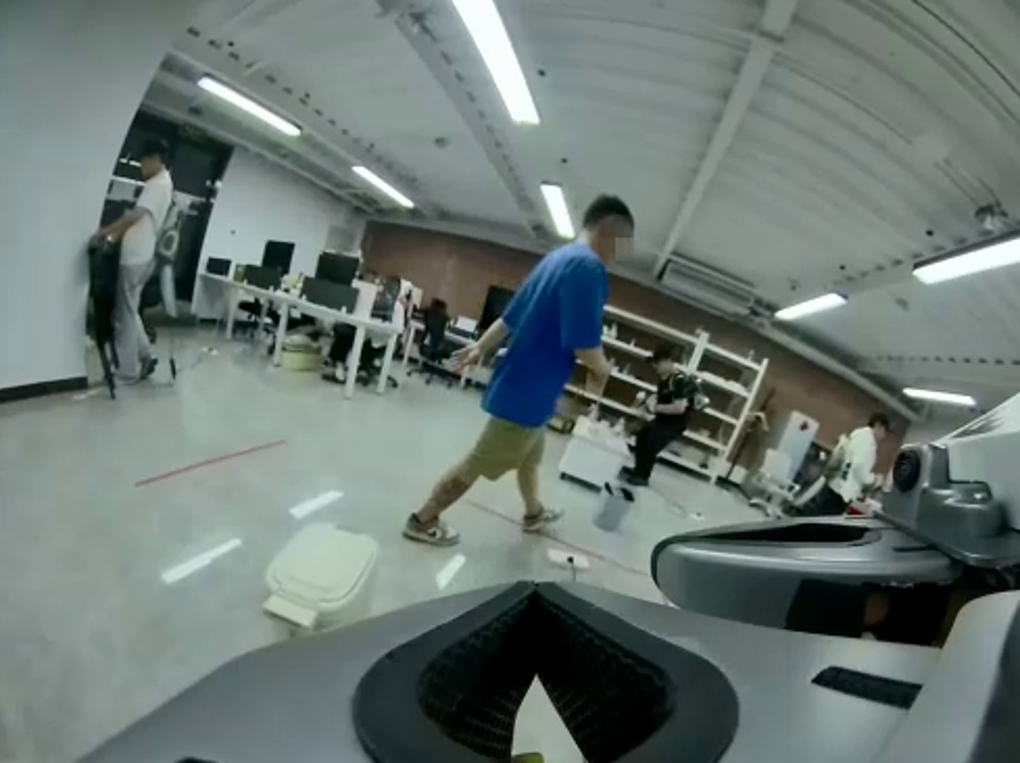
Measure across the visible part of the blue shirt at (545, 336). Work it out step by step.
Physical span ≈ 67.8 cm
Endpoints: (492, 415), (597, 260)
Span in the image = √((597 - 492)² + (415 - 260)²) = 187 px
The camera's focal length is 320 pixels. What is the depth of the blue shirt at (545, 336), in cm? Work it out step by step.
Distance from the camera = focal length · physical span / span in the image = 320 · 67.8 / 187 = 116.0 cm
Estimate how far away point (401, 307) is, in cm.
316.2
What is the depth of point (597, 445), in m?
2.46
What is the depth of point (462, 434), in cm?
284.0
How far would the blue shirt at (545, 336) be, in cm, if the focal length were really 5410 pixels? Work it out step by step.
Distance from the camera = focal length · physical span / span in the image = 5410 · 67.8 / 187 = 1961.5 cm
